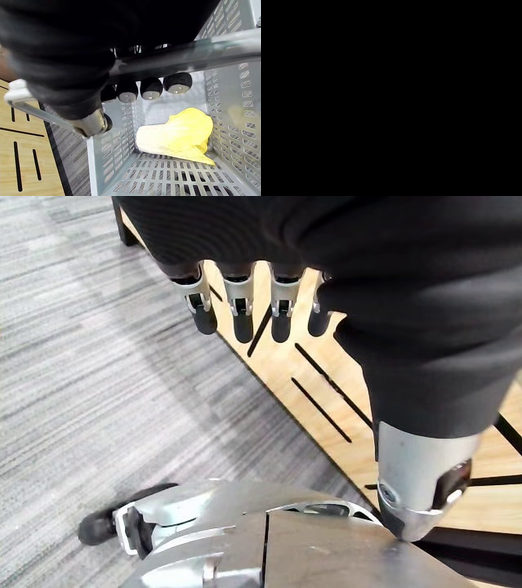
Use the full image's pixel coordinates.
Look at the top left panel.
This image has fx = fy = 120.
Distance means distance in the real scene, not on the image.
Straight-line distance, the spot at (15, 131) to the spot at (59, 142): 0.286 m.
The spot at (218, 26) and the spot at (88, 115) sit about 0.280 m from each other.
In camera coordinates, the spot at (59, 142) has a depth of 0.942 m.
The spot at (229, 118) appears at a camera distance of 0.236 m.
